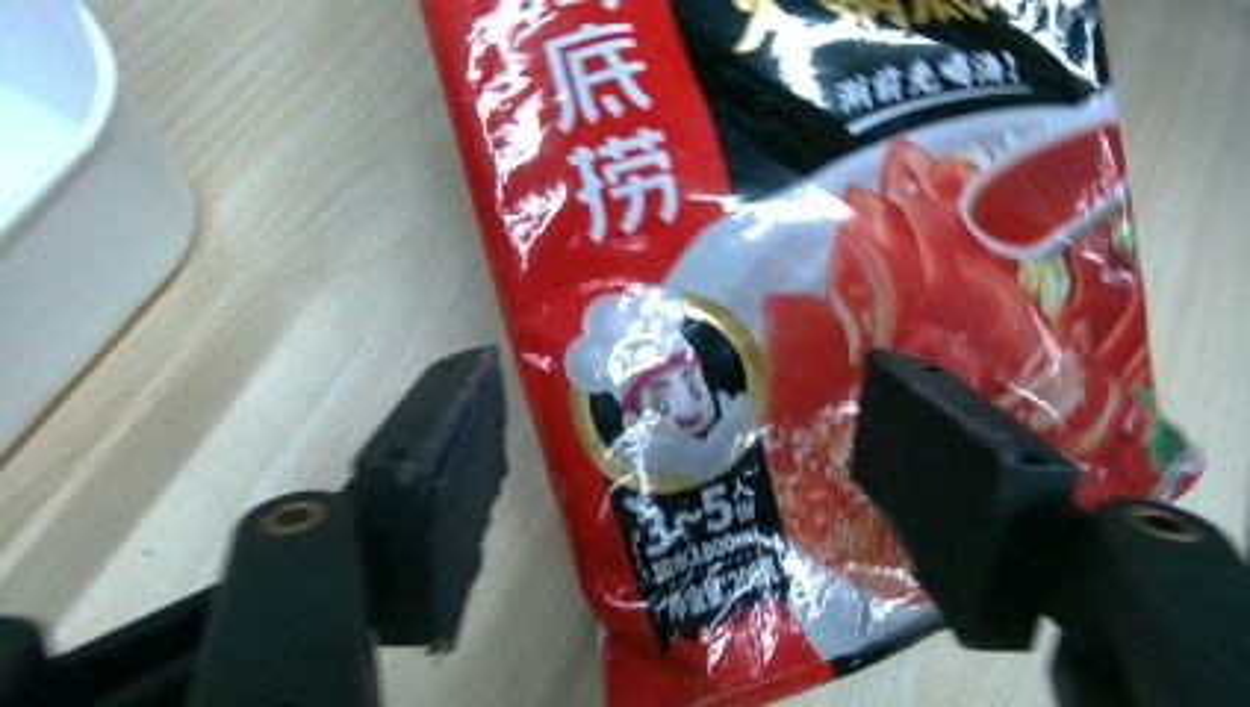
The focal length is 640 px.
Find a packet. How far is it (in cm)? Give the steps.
Position in the image: (826, 266)
Edge pixels: (521, 372), (1131, 212)
Size in the image = sqrt((1131 - 521)**2 + (372 - 212)**2) = 631 px
True size ~ 14.1 cm
Distance = focal length * true size / size in the image = 640 * 14.1 / 631 = 14.3 cm
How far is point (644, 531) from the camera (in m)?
0.126
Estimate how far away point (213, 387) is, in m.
0.147
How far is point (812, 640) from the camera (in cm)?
12.8
